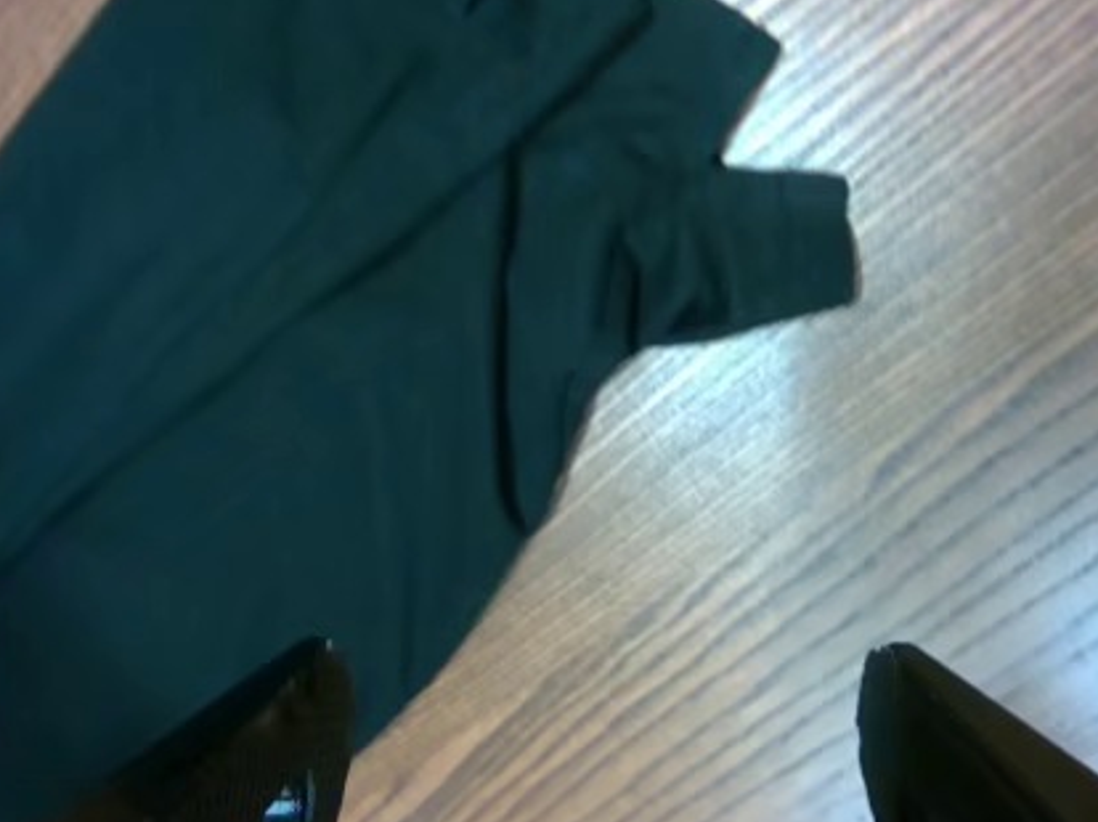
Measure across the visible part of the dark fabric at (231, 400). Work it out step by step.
True span ≈ 27.2 cm
Edge pixels: (1, 151), (455, 642)
Apparent span = √((455 − 1)² + (642 − 151)²) = 669 px
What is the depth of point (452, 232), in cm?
30.1
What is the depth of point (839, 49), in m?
0.259
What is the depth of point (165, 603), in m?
0.362
